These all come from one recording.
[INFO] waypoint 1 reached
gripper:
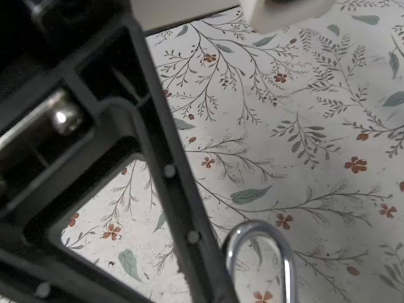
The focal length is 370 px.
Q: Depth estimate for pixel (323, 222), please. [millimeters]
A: 284
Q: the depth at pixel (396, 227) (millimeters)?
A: 274
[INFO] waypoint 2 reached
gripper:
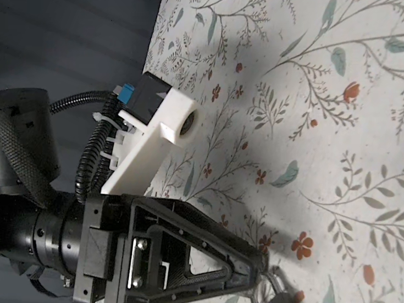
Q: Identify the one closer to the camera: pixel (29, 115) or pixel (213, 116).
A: pixel (29, 115)
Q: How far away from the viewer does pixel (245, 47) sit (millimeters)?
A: 363
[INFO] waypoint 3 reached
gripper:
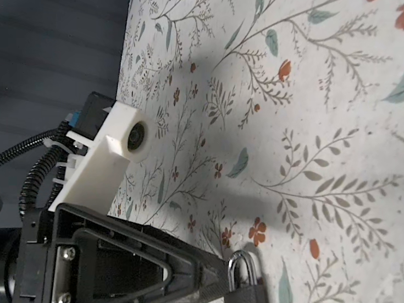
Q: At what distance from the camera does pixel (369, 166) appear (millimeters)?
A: 166
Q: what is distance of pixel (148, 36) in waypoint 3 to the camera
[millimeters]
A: 517
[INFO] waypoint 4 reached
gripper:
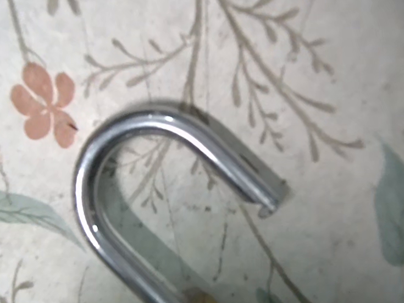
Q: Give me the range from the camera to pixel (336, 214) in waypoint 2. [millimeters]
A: 219
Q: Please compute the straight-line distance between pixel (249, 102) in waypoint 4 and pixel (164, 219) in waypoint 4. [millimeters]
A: 33
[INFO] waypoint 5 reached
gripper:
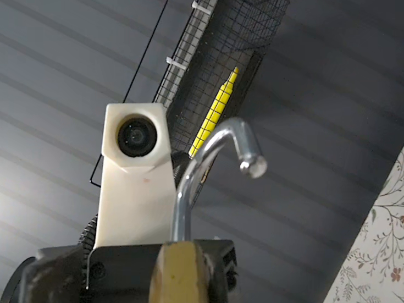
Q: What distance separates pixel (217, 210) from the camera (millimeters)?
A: 650
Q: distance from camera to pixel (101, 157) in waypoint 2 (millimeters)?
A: 247
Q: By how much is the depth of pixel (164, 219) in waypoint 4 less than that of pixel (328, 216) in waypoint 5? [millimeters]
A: 564
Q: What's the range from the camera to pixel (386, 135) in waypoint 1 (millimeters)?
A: 332
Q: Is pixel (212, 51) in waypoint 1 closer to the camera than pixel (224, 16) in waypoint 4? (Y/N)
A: N.
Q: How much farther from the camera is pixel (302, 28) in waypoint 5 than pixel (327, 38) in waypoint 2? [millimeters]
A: 370
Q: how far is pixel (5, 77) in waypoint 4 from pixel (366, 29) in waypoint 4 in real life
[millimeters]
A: 81
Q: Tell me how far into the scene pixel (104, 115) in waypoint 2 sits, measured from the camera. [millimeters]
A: 254
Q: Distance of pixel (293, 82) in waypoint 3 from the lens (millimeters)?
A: 222
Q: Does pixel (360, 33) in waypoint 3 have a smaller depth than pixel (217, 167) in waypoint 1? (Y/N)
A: Y.
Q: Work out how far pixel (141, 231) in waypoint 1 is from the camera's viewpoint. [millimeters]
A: 300
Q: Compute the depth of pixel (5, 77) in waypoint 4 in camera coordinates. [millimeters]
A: 88
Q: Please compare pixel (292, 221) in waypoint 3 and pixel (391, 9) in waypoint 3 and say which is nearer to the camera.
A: pixel (391, 9) in waypoint 3
